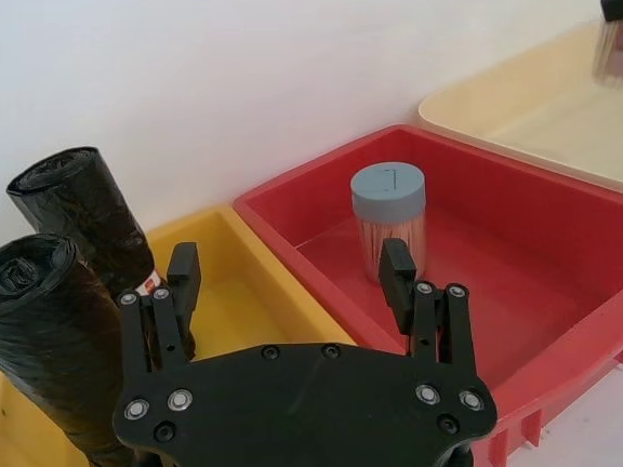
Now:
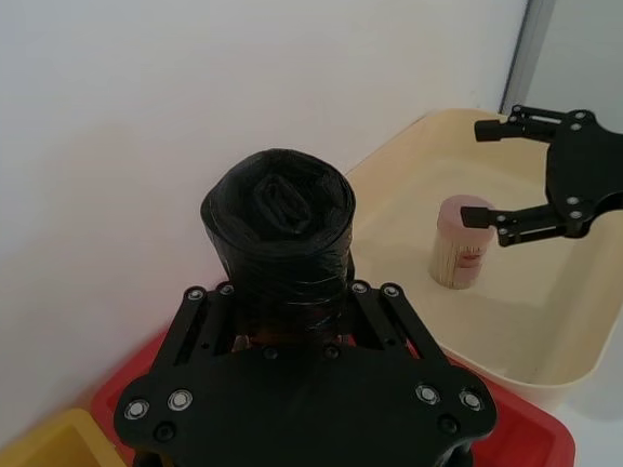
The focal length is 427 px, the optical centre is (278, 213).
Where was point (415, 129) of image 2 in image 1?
[571, 37]
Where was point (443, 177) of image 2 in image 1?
[611, 94]
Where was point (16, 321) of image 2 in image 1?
[185, 117]
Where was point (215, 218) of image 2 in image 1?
on the gripper
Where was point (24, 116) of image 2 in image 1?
out of view
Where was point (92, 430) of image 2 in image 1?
[231, 216]
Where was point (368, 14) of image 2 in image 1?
out of view
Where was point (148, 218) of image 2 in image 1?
[282, 60]
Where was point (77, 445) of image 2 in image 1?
[220, 230]
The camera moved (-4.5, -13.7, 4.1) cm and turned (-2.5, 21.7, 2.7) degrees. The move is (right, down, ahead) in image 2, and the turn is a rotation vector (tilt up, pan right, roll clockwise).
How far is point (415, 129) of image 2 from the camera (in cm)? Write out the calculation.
Same point in image 1: (571, 37)
Lens distortion: small
Without the rotation = (571, 37) rotated by (2.5, -21.7, -2.7) degrees = (370, 35)
Disparity in y = 35 - 129 = -94 px
Pixels from centre = 35 - 213 = -178 px
Depth = (focal length · move down - pixels from centre · move ahead) / disparity = (427 · (-13.7) - (-178) · 4.1) / (-94) = (-5849.9 - (-729.8)) / (-94) = -5120.1 / (-94) = 54.5 cm
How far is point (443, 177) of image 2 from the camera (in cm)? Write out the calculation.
Same point in image 1: (611, 94)
Lens distortion: small
Without the rotation = (611, 94) rotated by (2.5, -21.7, -2.7) degrees = (400, 87)
Disparity in y = 87 - 177 = -90 px
Pixels from centre = 87 - 213 = -126 px
Depth = (focal length · move down - pixels from centre · move ahead) / disparity = (427 · (-13.7) - (-126) · 4.1) / (-90) = (-5849.9 - (-516.6)) / (-90) = -5333.3 / (-90) = 59.3 cm
